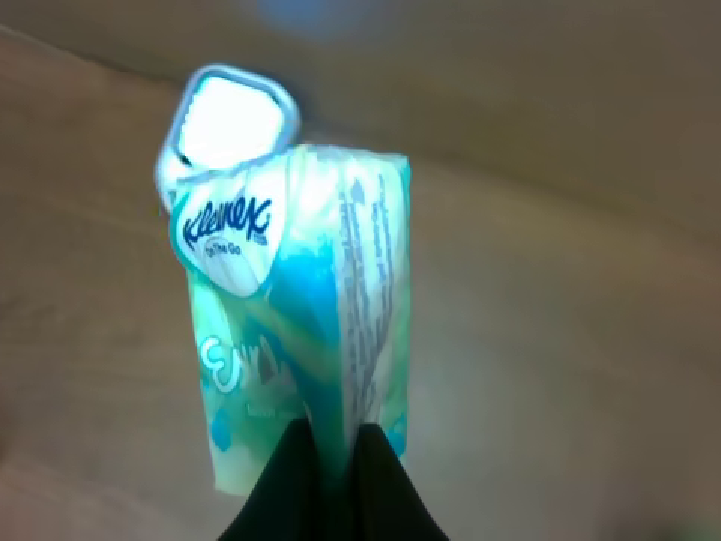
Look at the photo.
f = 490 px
Question: Please report the distance between the lens and the Kleenex tissue pack @ <301, 301>. (in centimetres)
Answer: 8.0cm from the camera.

Question: Please report the distance between the lens and the white scanner @ <229, 122>. (in centimetres)
Answer: 40.2cm from the camera.

Question: Please report the distance between the lens and the surface at <440, 331>. (in centimetres)
Answer: 43.3cm from the camera.

Question: Please report the distance between the lens and the surface at <464, 427>. (in centimetres)
Answer: 40.7cm from the camera.

Question: Please report the distance between the lens and the surface at <101, 356>. (in centimetres)
Answer: 41.1cm from the camera.

Question: Please report the distance between the lens and the surface at <595, 322>. (in centimetres)
Answer: 44.3cm from the camera.

